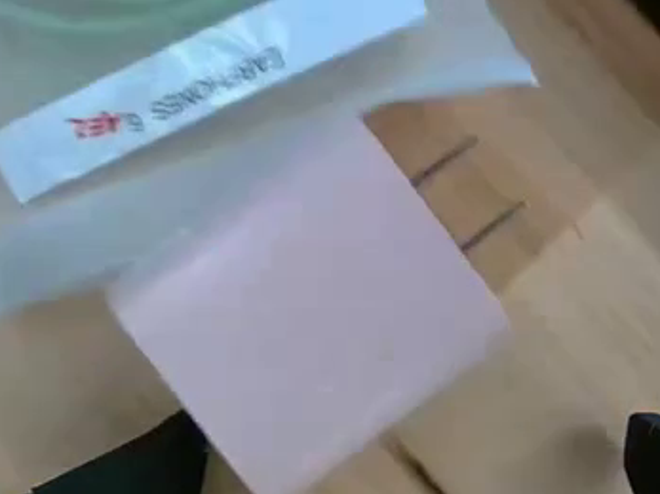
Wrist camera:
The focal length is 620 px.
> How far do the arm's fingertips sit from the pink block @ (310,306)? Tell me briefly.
Looks like 3.9 centimetres.
